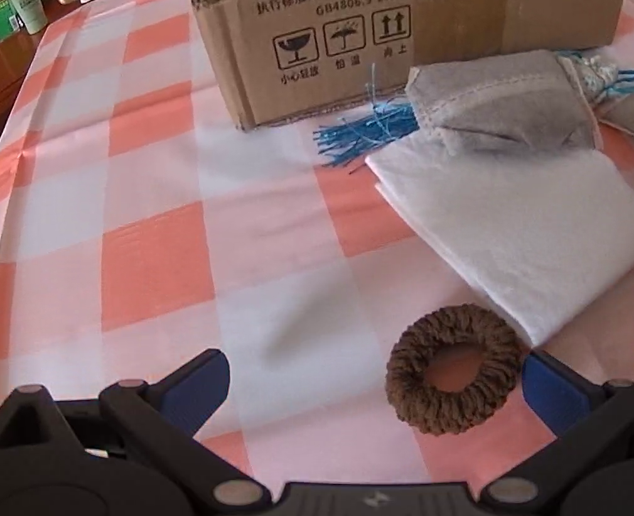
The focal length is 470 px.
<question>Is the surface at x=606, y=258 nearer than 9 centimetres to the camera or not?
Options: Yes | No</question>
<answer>No</answer>
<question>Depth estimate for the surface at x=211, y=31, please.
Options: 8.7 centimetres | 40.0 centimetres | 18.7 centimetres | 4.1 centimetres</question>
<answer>18.7 centimetres</answer>
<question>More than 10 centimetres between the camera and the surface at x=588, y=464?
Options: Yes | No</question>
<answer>No</answer>
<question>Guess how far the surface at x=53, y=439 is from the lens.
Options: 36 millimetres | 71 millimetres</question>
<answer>71 millimetres</answer>
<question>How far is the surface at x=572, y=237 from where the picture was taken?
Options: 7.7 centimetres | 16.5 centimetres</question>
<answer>16.5 centimetres</answer>
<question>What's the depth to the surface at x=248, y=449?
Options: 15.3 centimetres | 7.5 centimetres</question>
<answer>15.3 centimetres</answer>
